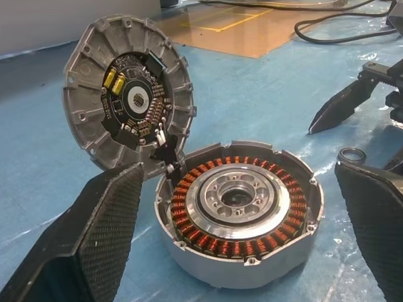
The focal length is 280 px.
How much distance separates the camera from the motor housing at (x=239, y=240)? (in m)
0.143 m
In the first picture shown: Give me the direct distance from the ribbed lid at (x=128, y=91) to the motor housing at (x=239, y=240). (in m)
0.103 m
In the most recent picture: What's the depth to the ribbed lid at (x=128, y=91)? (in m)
0.163 m
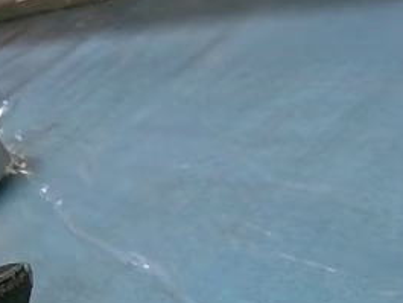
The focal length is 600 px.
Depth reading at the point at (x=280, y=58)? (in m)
0.380 m
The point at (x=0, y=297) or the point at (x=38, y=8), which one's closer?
the point at (x=0, y=297)
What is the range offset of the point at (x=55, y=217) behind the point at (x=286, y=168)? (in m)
0.059 m
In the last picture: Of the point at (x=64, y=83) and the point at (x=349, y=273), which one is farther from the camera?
the point at (x=64, y=83)
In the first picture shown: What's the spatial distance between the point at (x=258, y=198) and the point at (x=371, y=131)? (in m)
0.173 m
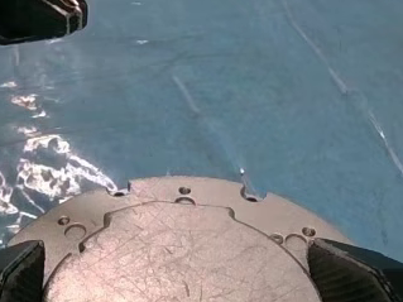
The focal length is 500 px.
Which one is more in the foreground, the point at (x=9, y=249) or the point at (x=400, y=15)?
the point at (x=9, y=249)
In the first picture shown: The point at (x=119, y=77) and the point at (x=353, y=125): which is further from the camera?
the point at (x=353, y=125)
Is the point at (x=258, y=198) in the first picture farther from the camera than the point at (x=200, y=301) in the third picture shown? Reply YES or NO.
YES
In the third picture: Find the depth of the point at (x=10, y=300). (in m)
0.073 m
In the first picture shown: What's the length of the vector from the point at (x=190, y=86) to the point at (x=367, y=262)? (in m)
0.150 m
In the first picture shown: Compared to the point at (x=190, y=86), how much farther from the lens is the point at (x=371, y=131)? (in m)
0.067 m
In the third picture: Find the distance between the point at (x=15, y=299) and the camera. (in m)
0.075 m
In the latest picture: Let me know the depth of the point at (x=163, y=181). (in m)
0.122 m
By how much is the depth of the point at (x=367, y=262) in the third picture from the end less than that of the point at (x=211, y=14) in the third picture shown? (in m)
0.198 m
